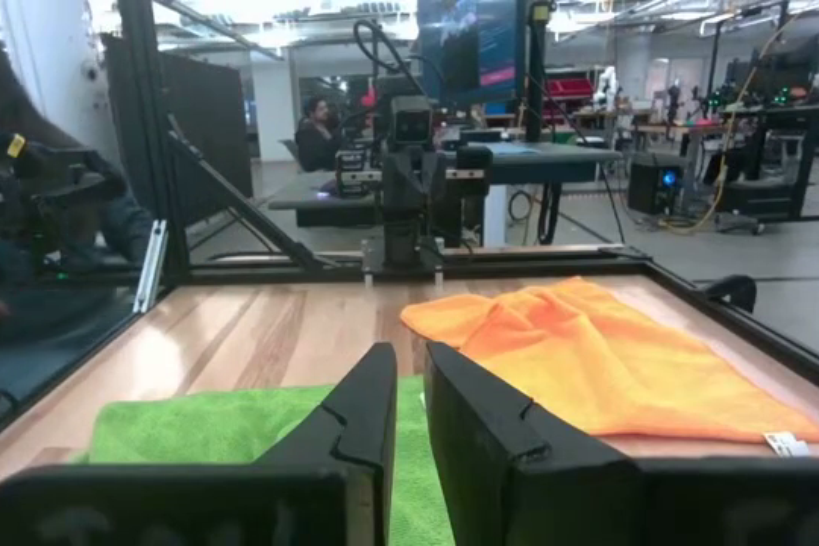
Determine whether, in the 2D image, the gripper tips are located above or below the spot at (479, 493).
Above
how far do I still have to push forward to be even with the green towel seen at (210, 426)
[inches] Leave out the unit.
9.1
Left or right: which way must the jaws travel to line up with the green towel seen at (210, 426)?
left
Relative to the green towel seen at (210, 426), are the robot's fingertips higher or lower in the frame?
Higher
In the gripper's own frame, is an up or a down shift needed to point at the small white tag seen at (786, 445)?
down
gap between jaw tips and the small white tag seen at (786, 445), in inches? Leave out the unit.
16.3
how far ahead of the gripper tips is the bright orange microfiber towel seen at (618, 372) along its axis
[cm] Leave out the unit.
30.7
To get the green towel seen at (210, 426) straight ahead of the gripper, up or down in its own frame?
down
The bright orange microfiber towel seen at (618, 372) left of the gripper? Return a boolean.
False
